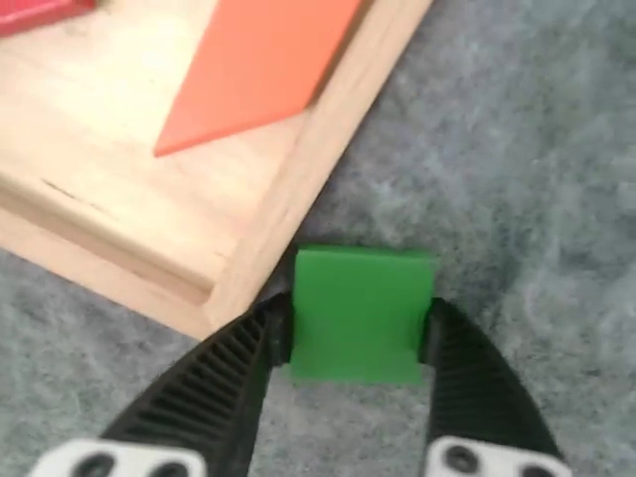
- the green square est. width: 3.5 cm
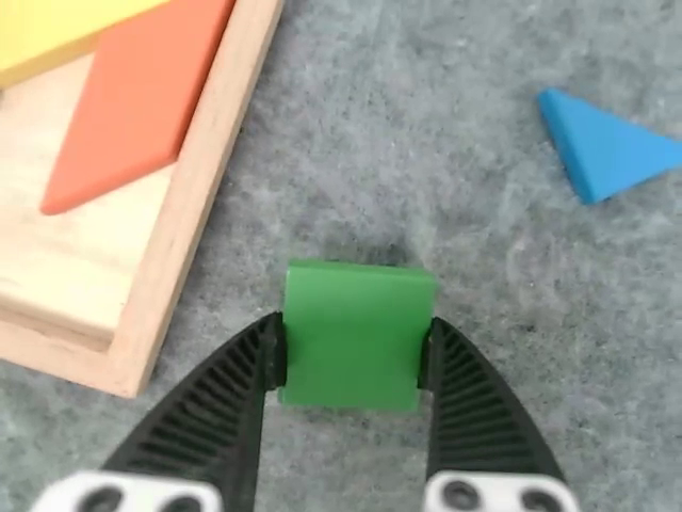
- the green wooden square est. width: 3.4 cm
